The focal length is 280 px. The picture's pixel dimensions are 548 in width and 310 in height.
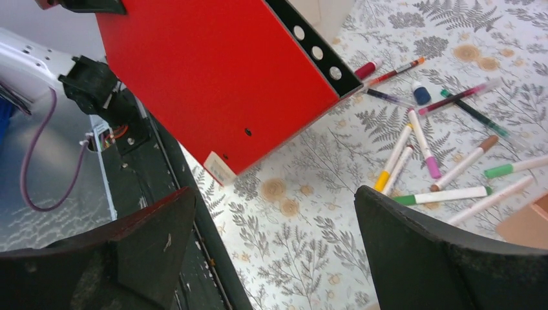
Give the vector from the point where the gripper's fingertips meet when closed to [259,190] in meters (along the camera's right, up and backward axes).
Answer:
(-0.027, -0.035, -0.308)

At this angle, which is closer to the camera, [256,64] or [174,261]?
[174,261]

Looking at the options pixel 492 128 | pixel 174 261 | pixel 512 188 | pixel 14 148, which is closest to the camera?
pixel 174 261

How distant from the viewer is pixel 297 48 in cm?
14.8

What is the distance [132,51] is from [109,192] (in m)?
0.35

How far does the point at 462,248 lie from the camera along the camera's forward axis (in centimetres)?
6.5

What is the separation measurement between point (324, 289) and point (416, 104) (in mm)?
322

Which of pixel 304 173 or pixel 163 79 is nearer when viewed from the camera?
pixel 163 79

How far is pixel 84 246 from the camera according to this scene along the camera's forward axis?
7.1 cm

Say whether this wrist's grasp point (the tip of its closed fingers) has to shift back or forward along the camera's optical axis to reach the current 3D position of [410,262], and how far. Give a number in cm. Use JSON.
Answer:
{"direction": "back", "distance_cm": 6.1}

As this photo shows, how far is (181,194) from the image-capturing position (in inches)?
5.12

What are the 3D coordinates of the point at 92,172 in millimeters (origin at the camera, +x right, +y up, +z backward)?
(-383, -30, -577)

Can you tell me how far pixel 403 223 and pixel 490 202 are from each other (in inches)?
13.78

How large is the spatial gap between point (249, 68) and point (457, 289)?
16.1 centimetres

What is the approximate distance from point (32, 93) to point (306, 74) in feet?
3.08

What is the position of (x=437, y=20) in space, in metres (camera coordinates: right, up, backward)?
(0.313, 0.268, -0.537)

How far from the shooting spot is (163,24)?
0.725 ft

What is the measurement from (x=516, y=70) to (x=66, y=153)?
892 mm

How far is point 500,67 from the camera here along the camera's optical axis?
45.3 cm

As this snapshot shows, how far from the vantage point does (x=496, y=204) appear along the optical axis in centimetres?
35.7

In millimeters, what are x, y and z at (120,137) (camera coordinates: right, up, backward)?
(-336, 44, -597)

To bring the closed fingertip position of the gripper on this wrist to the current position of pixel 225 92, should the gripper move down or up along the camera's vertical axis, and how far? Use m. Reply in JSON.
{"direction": "up", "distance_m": 0.071}

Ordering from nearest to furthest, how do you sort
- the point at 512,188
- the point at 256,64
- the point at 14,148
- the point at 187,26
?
the point at 256,64 < the point at 187,26 < the point at 512,188 < the point at 14,148

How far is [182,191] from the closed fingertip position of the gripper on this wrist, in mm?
47

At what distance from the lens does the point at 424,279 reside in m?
0.08

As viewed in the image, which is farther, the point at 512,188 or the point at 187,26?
the point at 512,188

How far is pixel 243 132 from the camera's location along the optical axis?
243 mm
